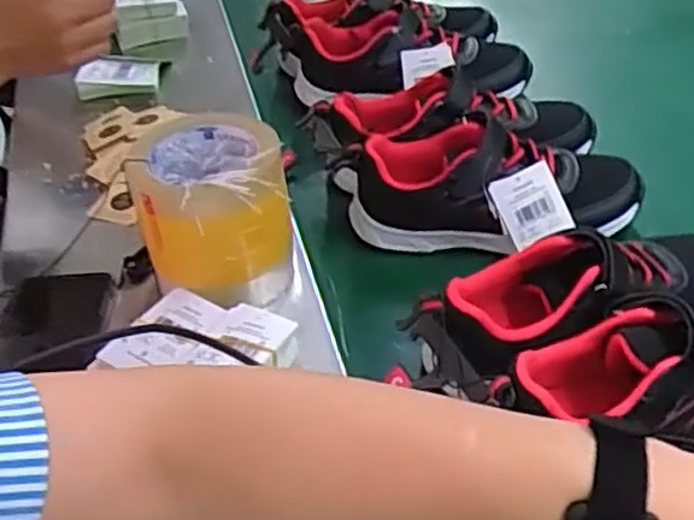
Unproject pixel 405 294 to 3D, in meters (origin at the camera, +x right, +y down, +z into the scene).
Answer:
(0.050, 0.029, 0.690)

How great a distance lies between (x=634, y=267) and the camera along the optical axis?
0.544m

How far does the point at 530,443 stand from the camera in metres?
0.320

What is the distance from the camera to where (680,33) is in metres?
0.929

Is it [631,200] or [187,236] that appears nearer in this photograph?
[187,236]

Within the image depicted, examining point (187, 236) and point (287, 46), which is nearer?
point (187, 236)

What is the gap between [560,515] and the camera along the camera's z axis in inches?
12.44

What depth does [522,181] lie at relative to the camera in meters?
0.639

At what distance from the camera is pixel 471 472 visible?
32.0 centimetres

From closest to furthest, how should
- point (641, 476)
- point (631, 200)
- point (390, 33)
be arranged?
1. point (641, 476)
2. point (631, 200)
3. point (390, 33)

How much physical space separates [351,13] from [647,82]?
330 mm

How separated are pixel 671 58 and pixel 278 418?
29.60 inches

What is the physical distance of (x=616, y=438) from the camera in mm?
321

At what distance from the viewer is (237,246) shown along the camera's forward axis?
0.560m

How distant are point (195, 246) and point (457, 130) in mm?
238

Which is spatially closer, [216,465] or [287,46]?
[216,465]

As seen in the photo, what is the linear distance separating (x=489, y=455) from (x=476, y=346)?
220 mm

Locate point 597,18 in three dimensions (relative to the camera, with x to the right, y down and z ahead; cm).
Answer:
(28.6, -27.7, 93.0)

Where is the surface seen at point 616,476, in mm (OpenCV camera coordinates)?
(105, 84, 313)

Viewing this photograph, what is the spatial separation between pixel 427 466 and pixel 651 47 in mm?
746

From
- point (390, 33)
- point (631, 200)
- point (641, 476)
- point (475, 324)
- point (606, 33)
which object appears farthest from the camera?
point (606, 33)

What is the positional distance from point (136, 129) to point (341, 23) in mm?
240

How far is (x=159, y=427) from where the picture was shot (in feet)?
1.070
